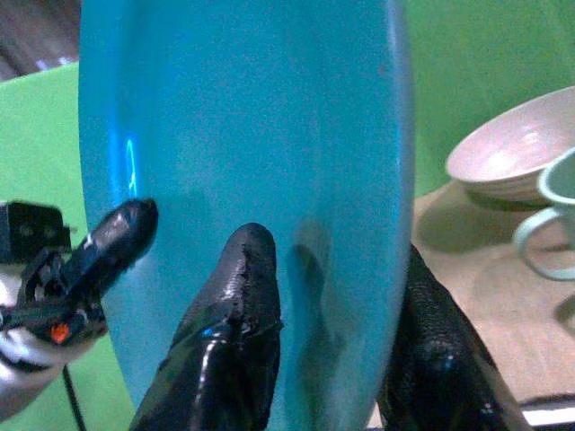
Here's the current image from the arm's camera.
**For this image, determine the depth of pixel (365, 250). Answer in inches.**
~2.5 in

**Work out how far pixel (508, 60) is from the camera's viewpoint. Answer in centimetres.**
~39.7 cm

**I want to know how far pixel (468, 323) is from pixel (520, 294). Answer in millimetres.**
~250 mm

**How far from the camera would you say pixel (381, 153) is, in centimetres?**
~5.8 cm

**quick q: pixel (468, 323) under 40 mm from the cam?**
no

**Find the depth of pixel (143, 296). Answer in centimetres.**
~21.8 cm

